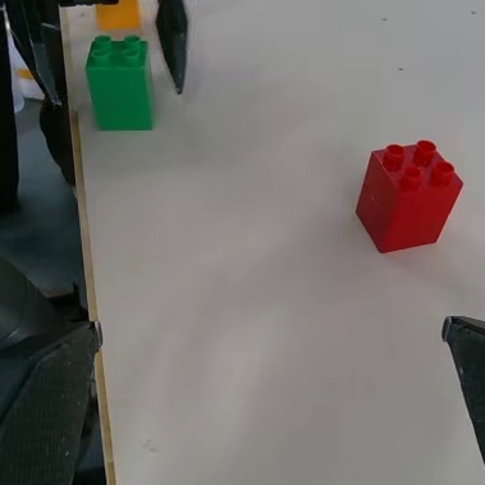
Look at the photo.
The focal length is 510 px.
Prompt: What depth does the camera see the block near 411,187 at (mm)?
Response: 213 mm

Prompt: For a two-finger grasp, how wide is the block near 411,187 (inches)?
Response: 1.6 in

